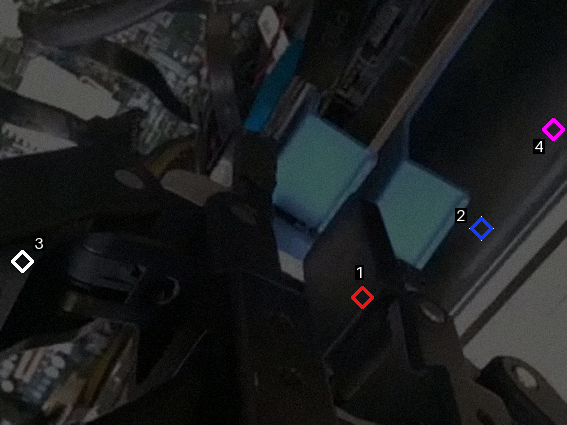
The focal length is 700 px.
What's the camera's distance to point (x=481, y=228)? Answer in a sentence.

The estimated depth of point (x=481, y=228) from the camera is 8 inches.

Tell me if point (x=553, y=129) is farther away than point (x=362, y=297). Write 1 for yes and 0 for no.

1

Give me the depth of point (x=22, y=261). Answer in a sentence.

Point (x=22, y=261) sits 3 inches from the camera.

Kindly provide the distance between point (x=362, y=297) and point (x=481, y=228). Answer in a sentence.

distance from point (x=362, y=297) to point (x=481, y=228) is roughly 4 inches

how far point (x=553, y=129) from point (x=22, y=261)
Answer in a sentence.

A straight line from point (x=553, y=129) to point (x=22, y=261) would be 7 inches long.

